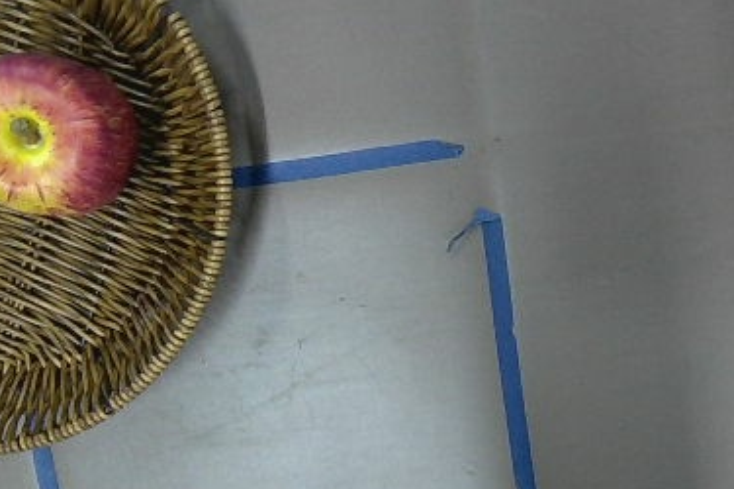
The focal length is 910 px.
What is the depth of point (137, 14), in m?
0.40
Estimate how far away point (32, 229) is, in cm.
43.0
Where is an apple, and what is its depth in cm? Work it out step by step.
Pixel: (42, 128)
Edges: (17, 210), (71, 59)
Size in pixels = √((71 − 17)² + (210 − 59)²) = 160 px
True size ≈ 6.6 cm
Distance = focal length × true size / size in pixels = 910 × 6.6 / 160 = 37.5 cm
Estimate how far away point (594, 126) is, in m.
0.43
